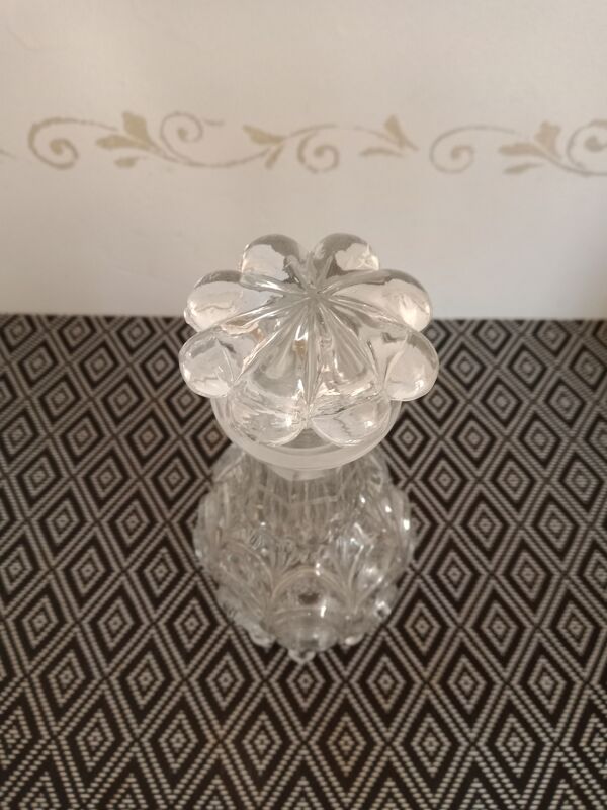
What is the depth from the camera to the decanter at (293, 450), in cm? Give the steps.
Edge pixels: (291, 238), (304, 661)
True size parallel to the image plane ≈ 17.6 cm
Size in pixels = √((304 - 291)² + (661 - 238)²) = 423 px
Focal length ≈ 630 px
Distance from the camera = focal length · true size / size in pixels = 630 · 17.6 / 423 = 26.2 cm
